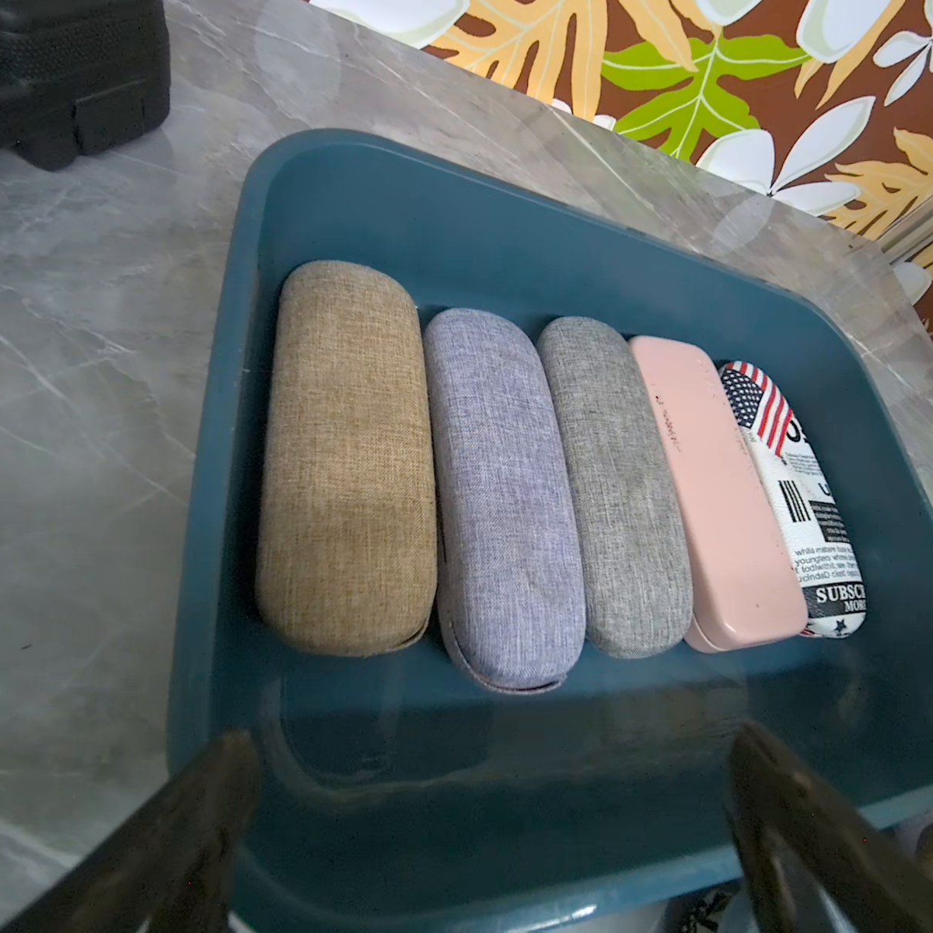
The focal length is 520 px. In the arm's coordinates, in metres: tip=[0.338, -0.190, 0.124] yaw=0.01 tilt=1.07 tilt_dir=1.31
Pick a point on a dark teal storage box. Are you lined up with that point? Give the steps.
Dark teal storage box: at (460, 808)
Going straight down, the gripper lands at: (355, 774)
Error right in the picture ≈ 0.037 m
Error up in the picture ≈ -0.009 m
Picture right, in the arm's axes = (cos(yaw), sin(yaw)) = (cos(0.01), sin(0.01)) = (1.000, 0.010)
Picture up, in the arm's axes = (-sin(yaw), cos(yaw)) = (-0.010, 1.000)
Move = error right · picture right + error up · picture up = 0.037 · (1.000, 0.010) + (-0.009) · (-0.010, 1.000) = (0.037, -0.009) m
Target = tip + move = (0.338, -0.190) + (0.037, -0.009) = (0.375, -0.199) m
Distance to move = √(0.037² + (-0.009)²) = 0.038 m
Lined up (within 0.02 m)? 0.038 ≥ 0.02, so no
